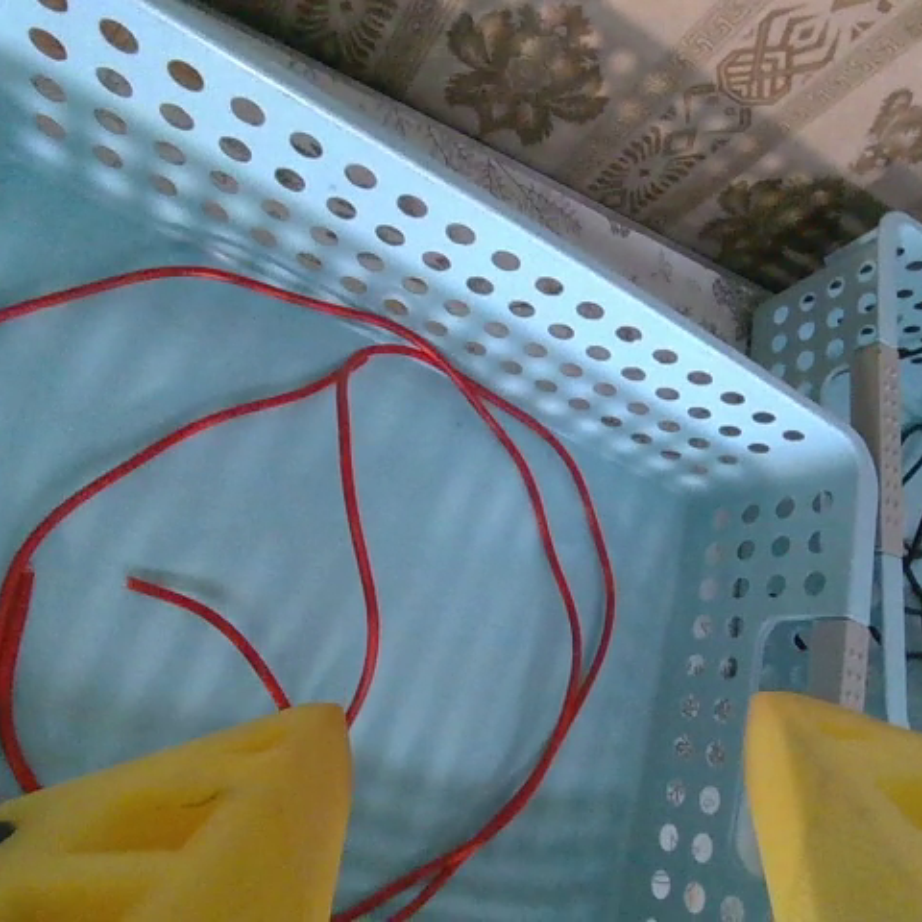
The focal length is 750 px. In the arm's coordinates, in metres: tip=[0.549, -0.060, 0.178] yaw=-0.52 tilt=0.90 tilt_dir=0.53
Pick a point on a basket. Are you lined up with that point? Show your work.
Basket: pixel (108, 135)
Where the gripper would land if lowered straight down: (274, 712)
Error right in the image ≈ -0.065 m
Error up in the image ≈ 0.147 m
Image right, in the arm's axes = (cos(yaw), sin(yaw)) = (cos(-0.52), sin(-0.52)) = (0.868, -0.497)
Image up, in the arm's axes = (-sin(yaw), cos(yaw)) = (0.497, 0.868)
Move = error right · image right + error up · image up = -0.065 · (0.868, -0.497) + 0.147 · (0.497, 0.868) = (0.017, 0.160) m
Target = tip + move = (0.549, -0.060) + (0.017, 0.160) = (0.566, 0.100) m
Length of the move = √(0.017² + 0.160²) = 0.161 m
Lined up (within 0.02 m)? 0.161 ≥ 0.02, so no
